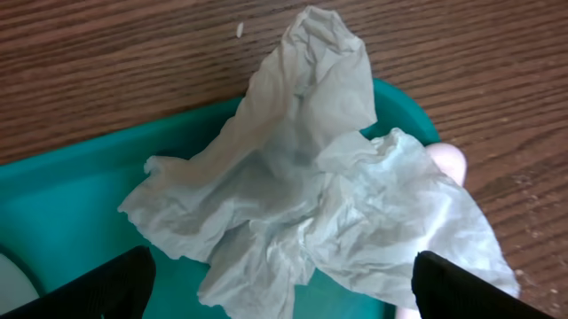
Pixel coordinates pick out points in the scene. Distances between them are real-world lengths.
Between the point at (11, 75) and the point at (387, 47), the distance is 16.4 cm.
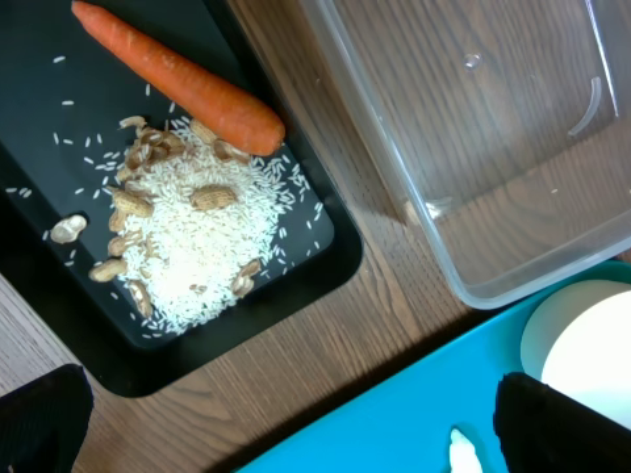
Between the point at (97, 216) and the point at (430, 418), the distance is 29.5 cm.
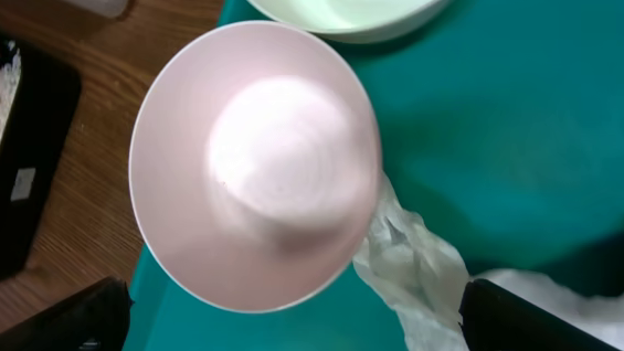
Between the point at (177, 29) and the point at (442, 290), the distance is 20.7 cm.
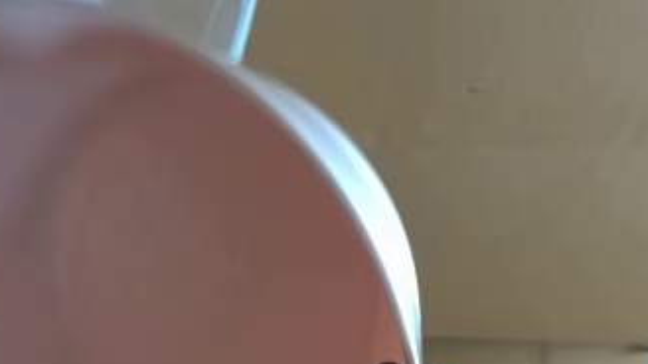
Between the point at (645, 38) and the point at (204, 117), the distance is 58.9 cm.
